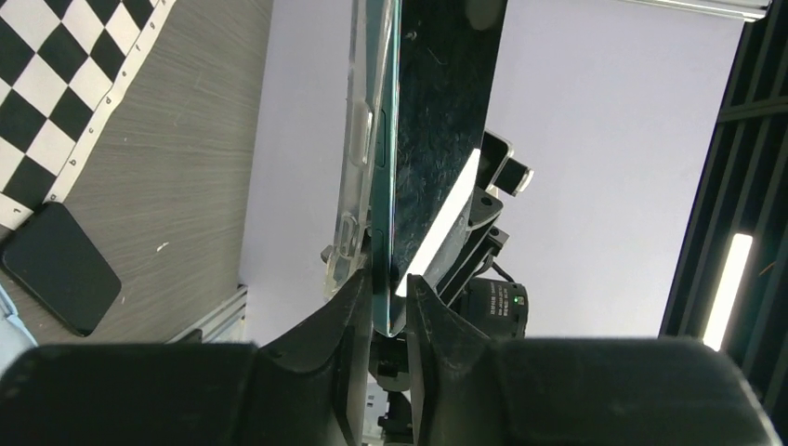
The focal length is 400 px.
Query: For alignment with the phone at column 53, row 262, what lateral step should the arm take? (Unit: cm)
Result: left by 31.3
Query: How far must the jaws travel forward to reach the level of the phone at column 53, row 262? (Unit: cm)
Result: 12.9
